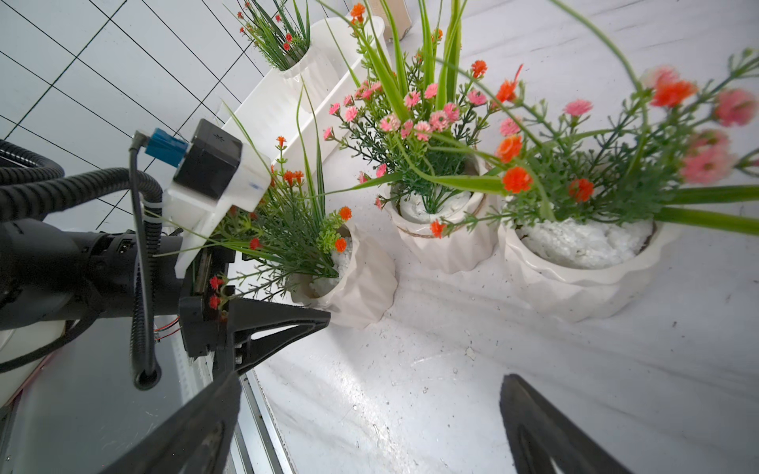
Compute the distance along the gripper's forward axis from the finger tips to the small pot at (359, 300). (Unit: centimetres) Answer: Estimated 12.1 centimetres.
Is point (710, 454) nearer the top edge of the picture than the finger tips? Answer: No.
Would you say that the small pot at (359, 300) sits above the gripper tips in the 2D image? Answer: Yes.
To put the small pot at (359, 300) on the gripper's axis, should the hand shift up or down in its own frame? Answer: Go down.
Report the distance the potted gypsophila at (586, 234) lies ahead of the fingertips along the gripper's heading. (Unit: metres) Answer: Looks like 0.087 metres.
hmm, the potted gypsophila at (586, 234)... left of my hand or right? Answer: The answer is right.
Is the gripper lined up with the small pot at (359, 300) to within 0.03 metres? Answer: no
